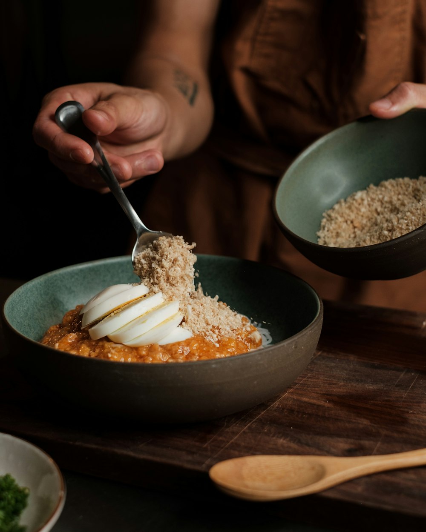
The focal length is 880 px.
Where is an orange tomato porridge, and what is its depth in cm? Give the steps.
Location: (146, 353)
Endpoints: (42, 340), (258, 346)
Span in pixels = √((258 - 42)² + (346 - 340)²) = 216 px
Actual span ≈ 14.4 cm
Distance from the camera = focal length · actual span / span in pixels = 880 · 14.4 / 216 = 58.7 cm
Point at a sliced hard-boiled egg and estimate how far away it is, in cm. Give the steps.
Location: (125, 315)
Endpoints: (90, 336), (161, 294)
Span in pixels = √((161 - 90)² + (336 - 294)²) = 82 px
Actual span ≈ 5.5 cm
Distance from the camera = focal length · actual span / span in pixels = 880 · 5.5 / 82 = 59.0 cm
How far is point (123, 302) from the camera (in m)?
0.604
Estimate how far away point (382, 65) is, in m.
0.803
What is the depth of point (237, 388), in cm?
54.2
